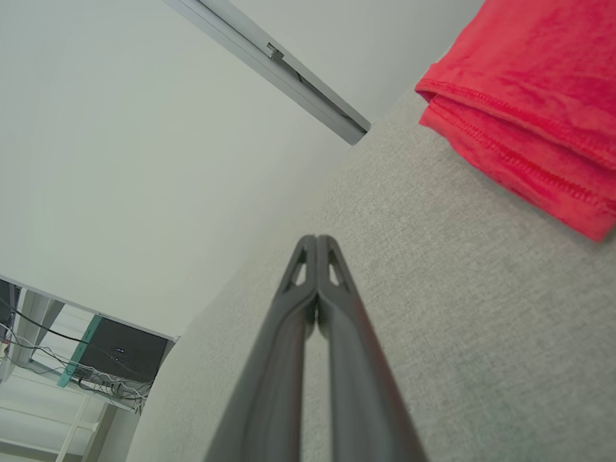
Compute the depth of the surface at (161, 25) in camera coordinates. 55.4cm
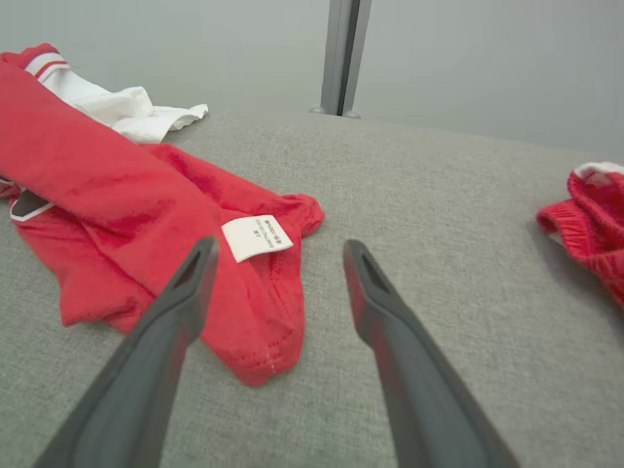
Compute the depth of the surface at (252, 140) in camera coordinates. 28.8cm
